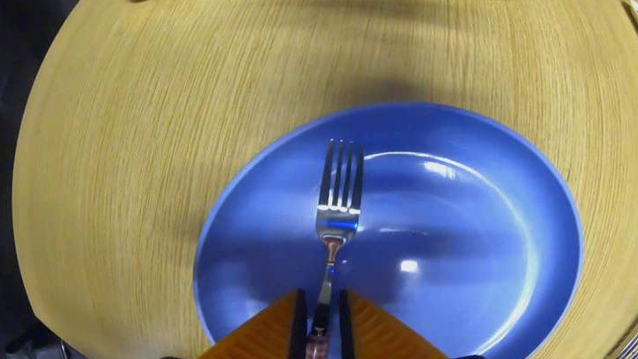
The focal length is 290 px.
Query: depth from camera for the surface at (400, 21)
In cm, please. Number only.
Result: 15.8
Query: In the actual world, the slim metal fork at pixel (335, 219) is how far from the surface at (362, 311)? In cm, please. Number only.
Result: 5.2
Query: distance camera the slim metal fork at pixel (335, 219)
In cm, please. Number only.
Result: 13.9
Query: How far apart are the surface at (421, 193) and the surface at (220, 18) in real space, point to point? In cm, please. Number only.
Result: 19.4
